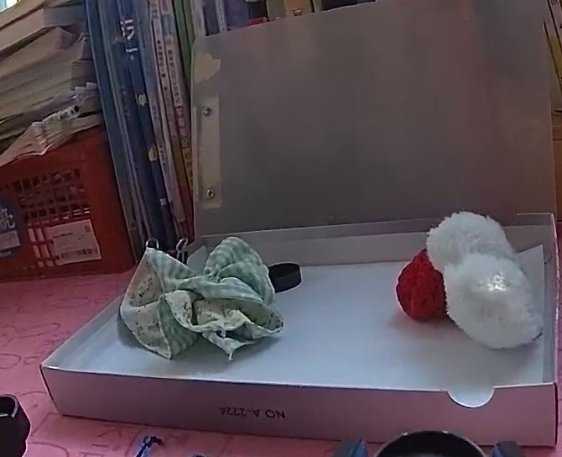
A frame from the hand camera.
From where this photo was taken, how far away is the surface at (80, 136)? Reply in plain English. Looking through the camera, the surface at (80, 136) is about 598 mm away.
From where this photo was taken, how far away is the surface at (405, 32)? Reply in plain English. Looking through the camera, the surface at (405, 32) is about 493 mm away.
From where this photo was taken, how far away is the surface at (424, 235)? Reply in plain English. Looking through the camera, the surface at (424, 235) is about 477 mm away.
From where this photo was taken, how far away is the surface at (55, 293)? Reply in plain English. Looking through the camera, the surface at (55, 293) is about 612 mm away.
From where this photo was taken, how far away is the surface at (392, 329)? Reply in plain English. Looking through the camera, the surface at (392, 329) is about 386 mm away.
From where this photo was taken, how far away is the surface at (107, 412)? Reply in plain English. Looking through the camera, the surface at (107, 412) is about 352 mm away.
